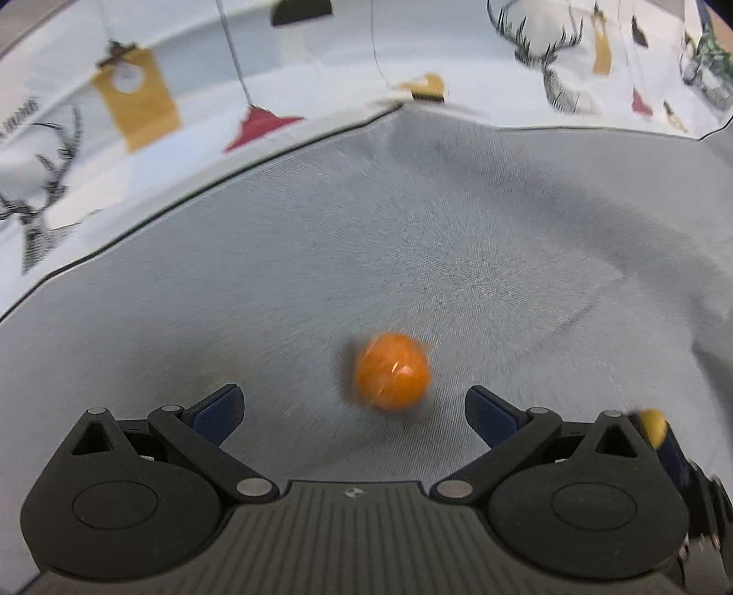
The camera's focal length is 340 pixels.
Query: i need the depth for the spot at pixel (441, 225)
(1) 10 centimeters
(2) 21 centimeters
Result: (2)
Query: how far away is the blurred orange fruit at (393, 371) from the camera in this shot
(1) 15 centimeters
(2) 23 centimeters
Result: (1)
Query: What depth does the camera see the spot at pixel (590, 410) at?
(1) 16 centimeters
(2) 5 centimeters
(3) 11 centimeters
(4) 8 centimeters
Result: (1)
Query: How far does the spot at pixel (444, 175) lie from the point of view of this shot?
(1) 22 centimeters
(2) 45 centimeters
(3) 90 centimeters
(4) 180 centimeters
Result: (1)
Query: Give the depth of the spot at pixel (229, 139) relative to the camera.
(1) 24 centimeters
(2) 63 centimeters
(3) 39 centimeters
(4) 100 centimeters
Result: (1)
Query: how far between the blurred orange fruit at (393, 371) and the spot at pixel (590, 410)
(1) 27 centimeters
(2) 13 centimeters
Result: (2)
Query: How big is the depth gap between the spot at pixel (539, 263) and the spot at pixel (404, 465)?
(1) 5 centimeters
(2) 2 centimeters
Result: (1)
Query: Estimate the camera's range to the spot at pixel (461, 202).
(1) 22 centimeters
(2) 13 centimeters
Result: (1)
